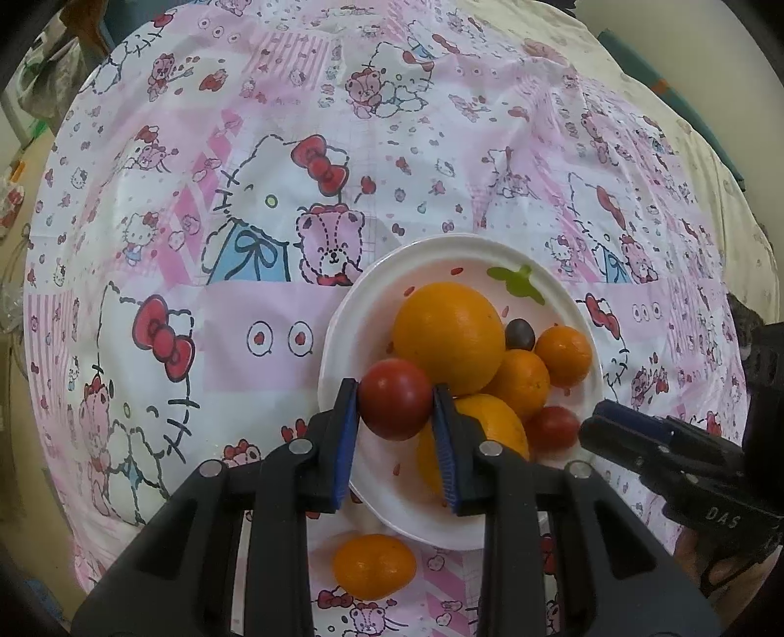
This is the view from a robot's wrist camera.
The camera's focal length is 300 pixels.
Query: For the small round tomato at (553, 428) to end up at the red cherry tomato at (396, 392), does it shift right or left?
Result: left
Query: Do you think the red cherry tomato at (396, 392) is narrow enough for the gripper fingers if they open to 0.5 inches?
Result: No.
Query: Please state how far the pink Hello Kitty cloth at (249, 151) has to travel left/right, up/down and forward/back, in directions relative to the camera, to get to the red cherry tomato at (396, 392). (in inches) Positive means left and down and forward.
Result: [-4, 6, -3]
